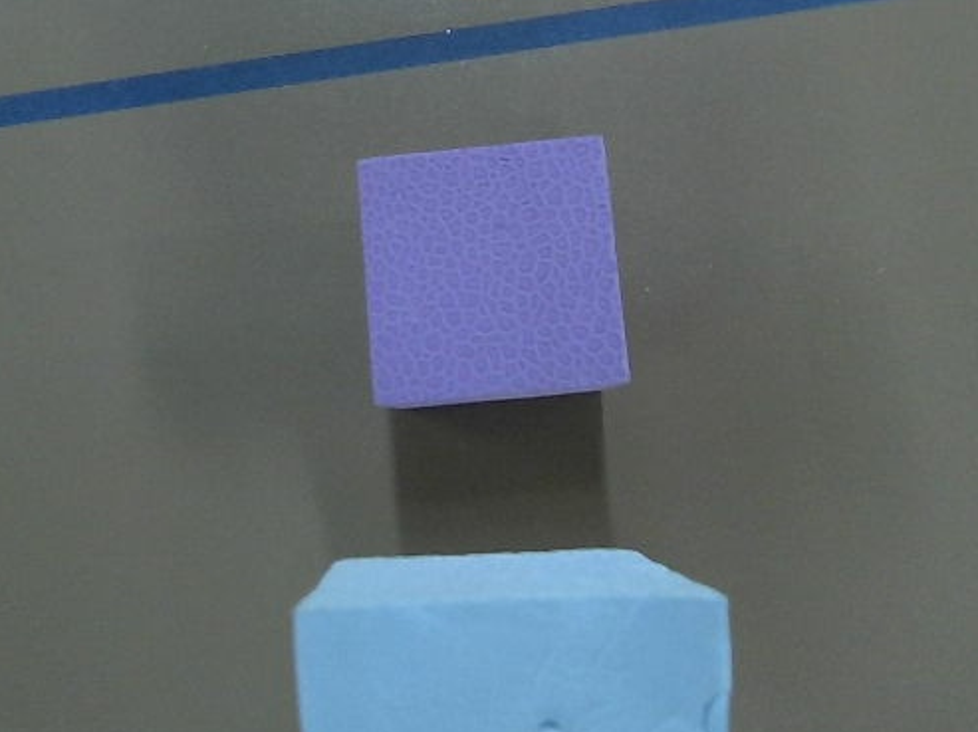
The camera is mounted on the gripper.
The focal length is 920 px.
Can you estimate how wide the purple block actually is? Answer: 6.0cm.
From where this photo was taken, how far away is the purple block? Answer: 22.1cm.
